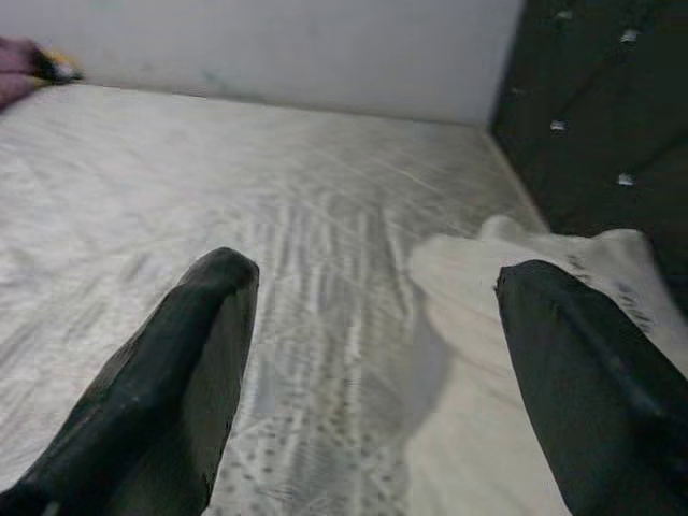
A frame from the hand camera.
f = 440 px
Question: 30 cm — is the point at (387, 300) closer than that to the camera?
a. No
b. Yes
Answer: a.

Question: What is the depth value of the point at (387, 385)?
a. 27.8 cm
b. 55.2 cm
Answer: b.

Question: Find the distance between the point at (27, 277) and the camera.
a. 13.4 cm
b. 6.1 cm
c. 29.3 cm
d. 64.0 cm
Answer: d.

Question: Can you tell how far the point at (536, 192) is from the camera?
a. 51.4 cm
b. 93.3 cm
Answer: b.

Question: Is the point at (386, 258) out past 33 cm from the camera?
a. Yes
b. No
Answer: a.

